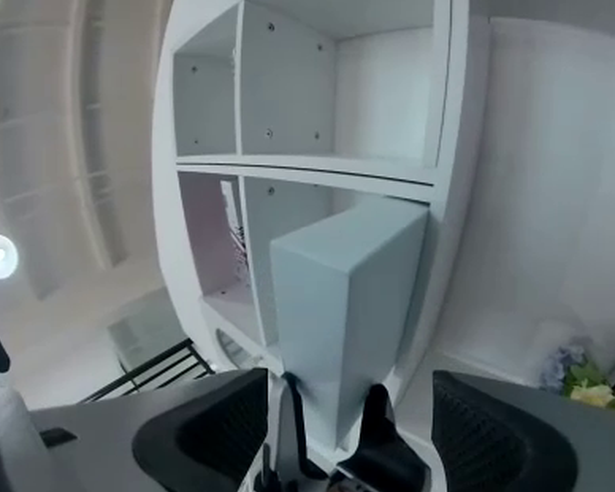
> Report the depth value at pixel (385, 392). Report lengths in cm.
22.4cm
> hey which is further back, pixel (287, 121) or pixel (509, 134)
pixel (287, 121)
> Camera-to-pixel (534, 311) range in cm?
33.9cm
